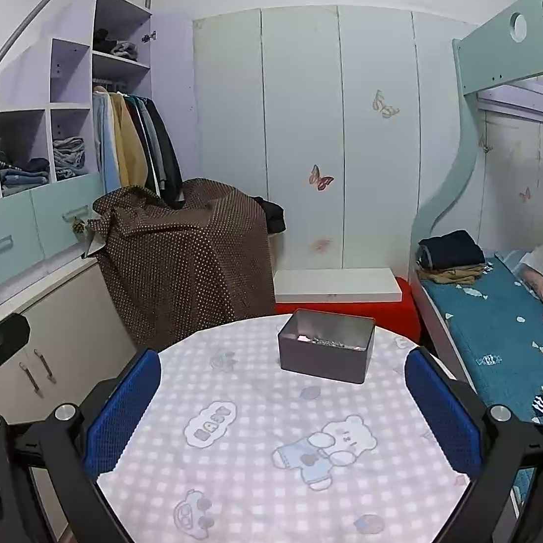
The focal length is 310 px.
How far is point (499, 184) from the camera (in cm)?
132.4
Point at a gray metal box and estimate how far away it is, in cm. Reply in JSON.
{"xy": [325, 346], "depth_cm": 43.8}
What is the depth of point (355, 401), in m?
0.408
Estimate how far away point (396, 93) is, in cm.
127.0
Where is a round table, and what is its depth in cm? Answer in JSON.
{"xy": [263, 495], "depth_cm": 27.4}
